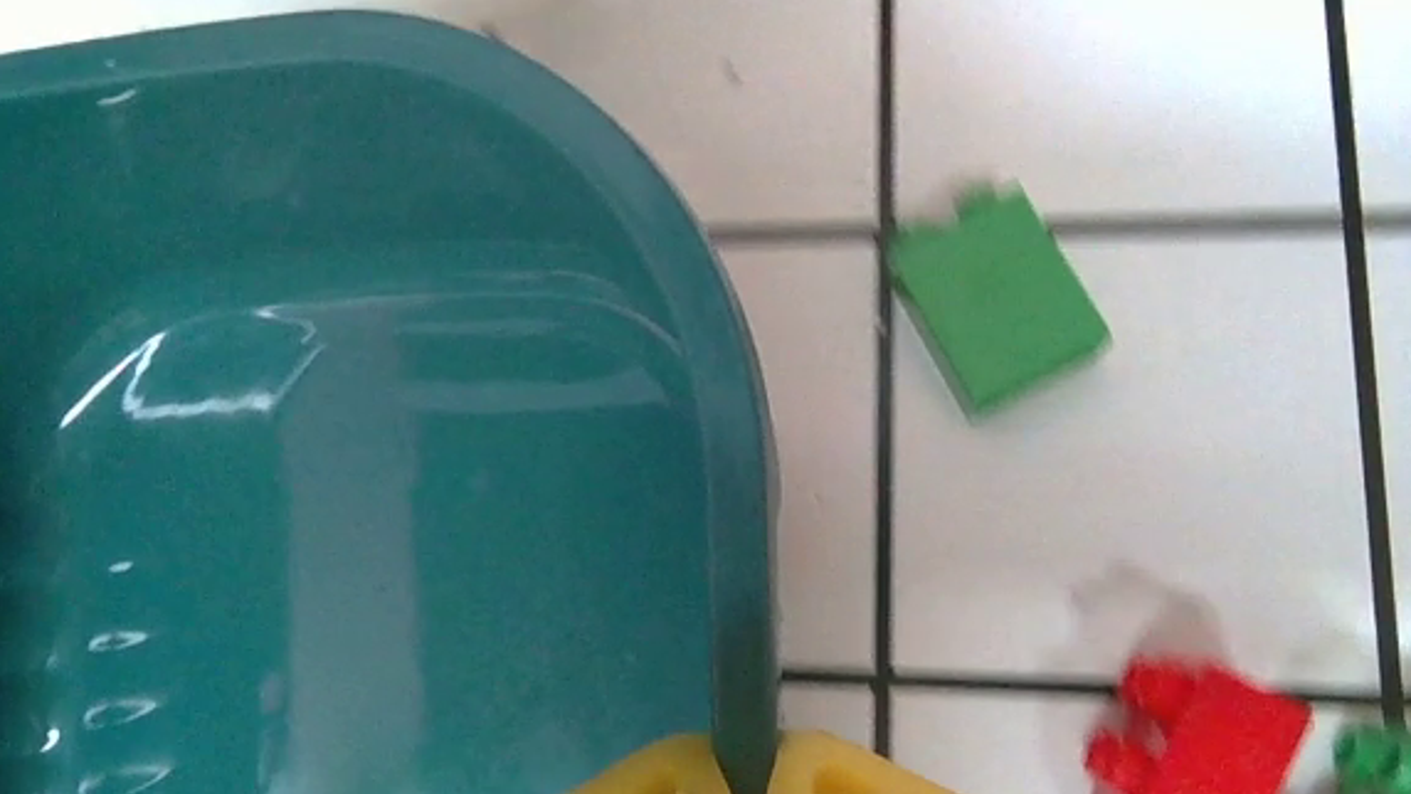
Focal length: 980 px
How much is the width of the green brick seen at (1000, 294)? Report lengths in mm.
~33 millimetres
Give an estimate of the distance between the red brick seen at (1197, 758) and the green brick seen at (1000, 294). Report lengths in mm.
~95 millimetres
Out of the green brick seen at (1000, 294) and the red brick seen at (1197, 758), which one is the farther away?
the green brick
